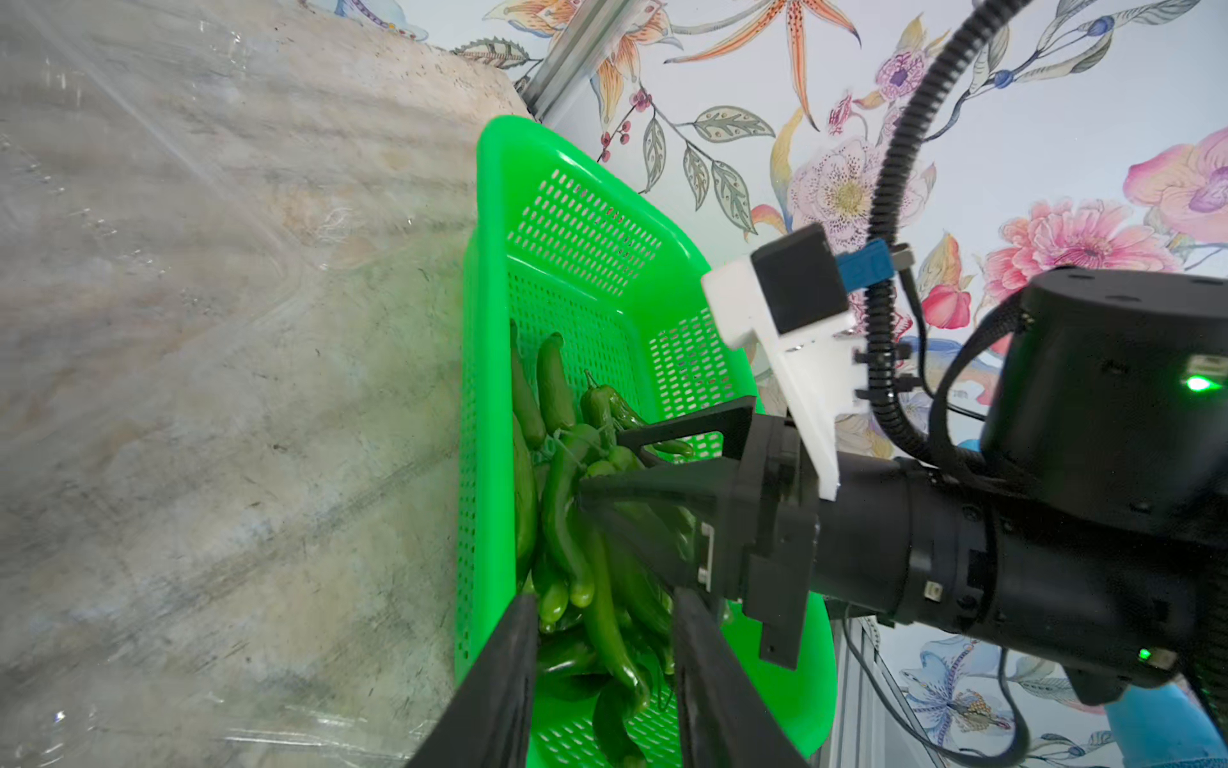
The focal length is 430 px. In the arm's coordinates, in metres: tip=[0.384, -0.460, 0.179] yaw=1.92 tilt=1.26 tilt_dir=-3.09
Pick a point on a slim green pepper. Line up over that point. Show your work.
Slim green pepper: at (552, 377)
Going straight down, the gripper lands at: (354, 680)
Offset right in the image: about 0.056 m
Offset up in the image: about 0.162 m
Image right, in the arm's axes = (cos(yaw), sin(yaw)) = (cos(1.92), sin(1.92)) = (-0.342, 0.940)
Image up, in the arm's axes = (-sin(yaw), cos(yaw)) = (-0.940, -0.342)
Move = offset right * image right + offset up * image up = 0.056 * (-0.342, 0.940) + 0.162 * (-0.940, -0.342) = (-0.171, -0.003) m
Goal = tip + move = (0.384, -0.460) + (-0.171, -0.003) = (0.213, -0.463) m
Length of the move = sqrt((-0.171)^2 + (-0.003)^2) = 0.171 m
Already lined up (within 0.02 m)? 0.171 >= 0.02, so no
